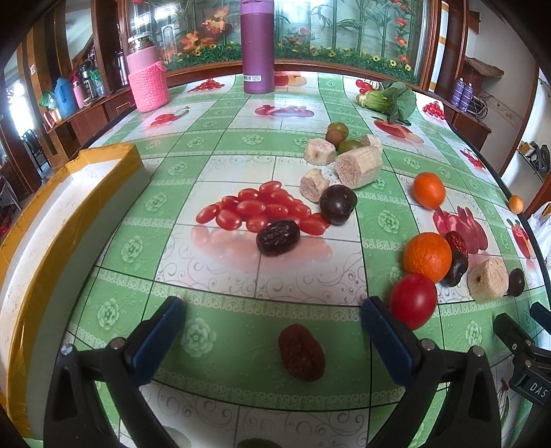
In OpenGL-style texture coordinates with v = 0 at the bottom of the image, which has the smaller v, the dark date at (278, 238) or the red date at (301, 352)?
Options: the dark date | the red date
the red date
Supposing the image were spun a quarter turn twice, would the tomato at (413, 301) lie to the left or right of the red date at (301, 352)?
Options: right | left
left
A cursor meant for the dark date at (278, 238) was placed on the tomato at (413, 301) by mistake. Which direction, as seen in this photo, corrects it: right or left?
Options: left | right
left
